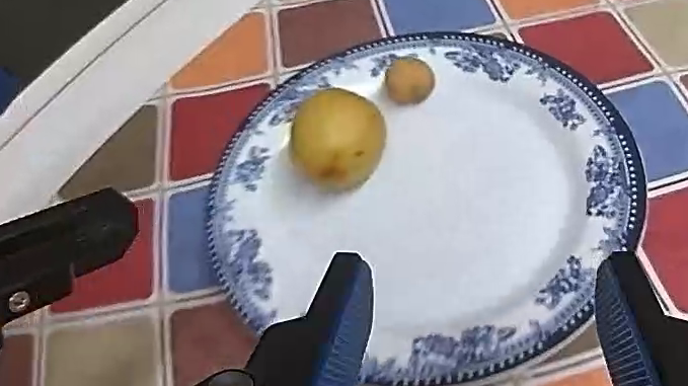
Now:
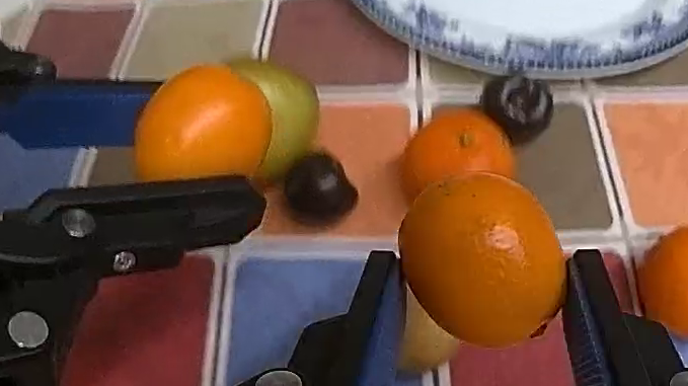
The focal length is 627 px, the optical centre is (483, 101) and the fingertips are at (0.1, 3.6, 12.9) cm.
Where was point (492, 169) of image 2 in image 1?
out of view
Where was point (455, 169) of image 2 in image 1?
out of view
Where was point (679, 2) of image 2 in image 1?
[597, 234]
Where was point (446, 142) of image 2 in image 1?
out of view
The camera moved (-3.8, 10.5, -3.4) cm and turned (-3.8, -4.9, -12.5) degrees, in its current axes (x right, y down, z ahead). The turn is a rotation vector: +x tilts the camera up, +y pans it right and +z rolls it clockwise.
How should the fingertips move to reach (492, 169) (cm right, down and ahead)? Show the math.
In image 1: out of view, so can't triangulate
Estimated depth ≈ 21.8 cm
Right of the camera = (x - centre x) × depth / focal length = (492 - 483) × 21.8 / 627 = 0.3 cm
Down from the camera = (y - centre y) × depth / focal length = (169 - 101) × 21.8 / 627 = 2.4 cm
From the fingertips = (right, down, depth) - fingertips = (0.3, 2.4, 21.8) - (0.1, 3.6, 12.9) = (0.2, -1.2, 8.9) cm
Is that point where the fingertips would close? no
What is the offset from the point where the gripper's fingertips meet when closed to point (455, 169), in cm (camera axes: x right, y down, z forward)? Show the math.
In image 1: out of view, so can't triangulate
Estimated depth ≈ 21.5 cm
Right of the camera = (x - centre x) × depth / focal length = (455 - 483) × 21.5 / 627 = -1.0 cm
Down from the camera = (y - centre y) × depth / focal length = (169 - 101) × 21.5 / 627 = 2.3 cm
From the fingertips = (right, down, depth) - fingertips = (-1.0, 2.3, 21.5) - (0.1, 3.6, 12.9) = (-1.1, -1.3, 8.6) cm
Is that point where the fingertips would close? no
